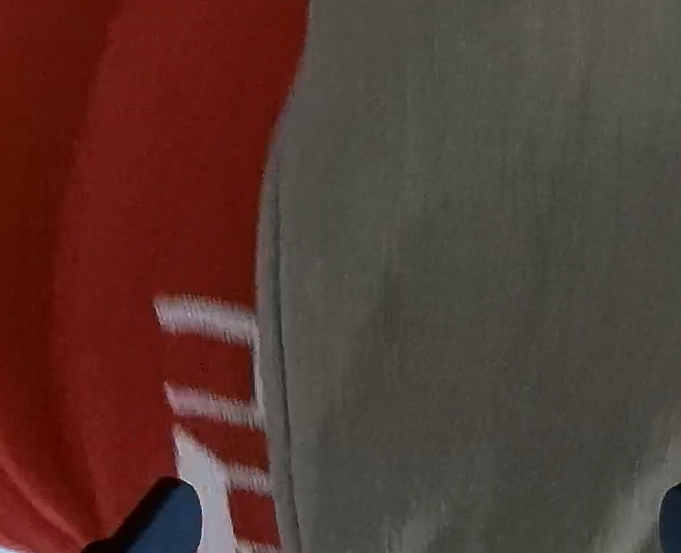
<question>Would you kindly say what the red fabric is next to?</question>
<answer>The red fabric is next to a grey cloth, which lies to its right.</answer>
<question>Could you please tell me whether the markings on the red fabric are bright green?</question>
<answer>No, they are white.</answer>
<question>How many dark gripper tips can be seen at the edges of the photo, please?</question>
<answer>Two.</answer>
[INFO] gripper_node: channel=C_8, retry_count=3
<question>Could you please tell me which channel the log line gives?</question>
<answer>C_8</answer>
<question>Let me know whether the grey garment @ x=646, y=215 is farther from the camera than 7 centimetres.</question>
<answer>Yes.</answer>
